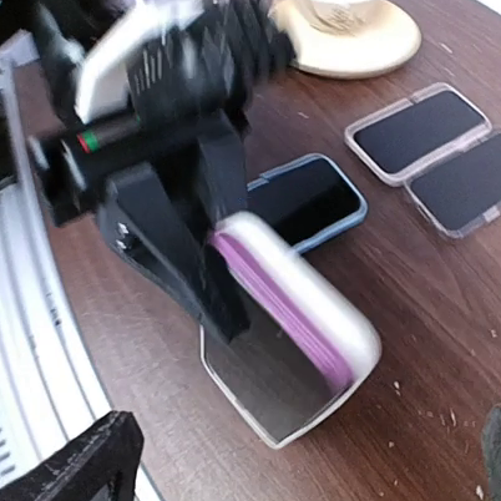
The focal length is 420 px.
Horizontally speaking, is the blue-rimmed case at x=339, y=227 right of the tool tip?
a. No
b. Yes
b

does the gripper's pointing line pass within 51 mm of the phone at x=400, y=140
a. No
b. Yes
a

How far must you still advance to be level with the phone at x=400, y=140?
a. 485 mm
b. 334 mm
b

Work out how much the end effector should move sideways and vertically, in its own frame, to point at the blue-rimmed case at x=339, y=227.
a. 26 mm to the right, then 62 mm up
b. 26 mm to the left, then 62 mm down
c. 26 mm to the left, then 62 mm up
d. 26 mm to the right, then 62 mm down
d

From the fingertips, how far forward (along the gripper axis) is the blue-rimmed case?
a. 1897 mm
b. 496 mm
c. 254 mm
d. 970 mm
c

